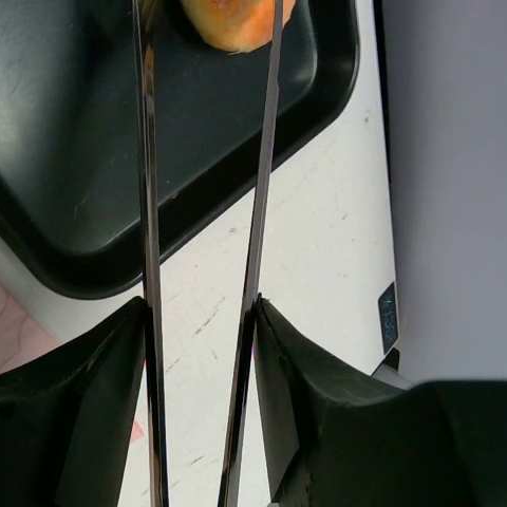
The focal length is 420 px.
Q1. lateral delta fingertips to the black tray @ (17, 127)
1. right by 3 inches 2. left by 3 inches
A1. 2. left by 3 inches

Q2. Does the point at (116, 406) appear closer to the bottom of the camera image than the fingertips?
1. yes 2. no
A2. 1. yes

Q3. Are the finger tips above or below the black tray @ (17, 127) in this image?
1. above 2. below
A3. 2. below

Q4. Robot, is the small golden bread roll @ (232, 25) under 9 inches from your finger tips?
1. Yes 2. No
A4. 1. Yes

